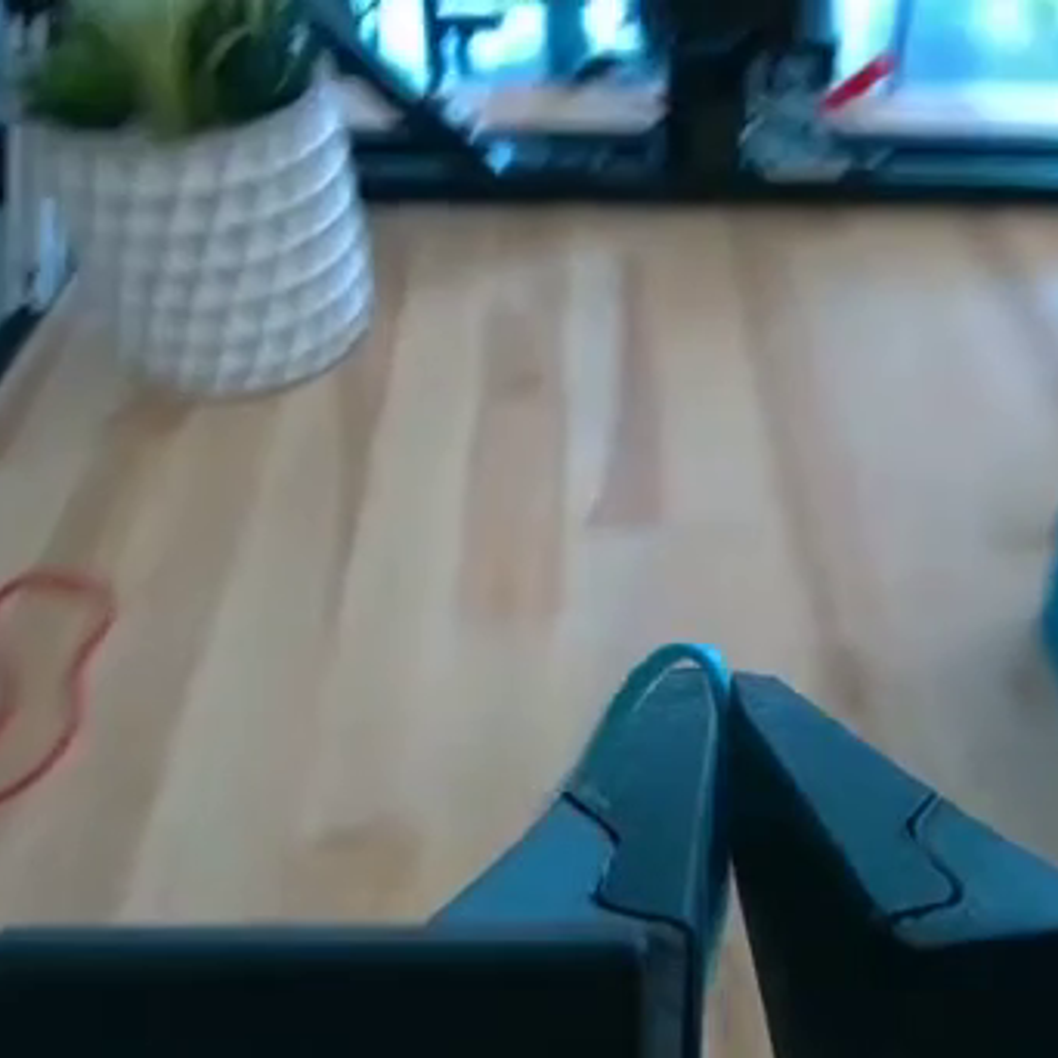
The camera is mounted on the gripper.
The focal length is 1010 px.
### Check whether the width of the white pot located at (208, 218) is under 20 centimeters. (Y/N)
Y

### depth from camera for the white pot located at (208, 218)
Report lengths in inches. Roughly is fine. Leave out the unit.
16

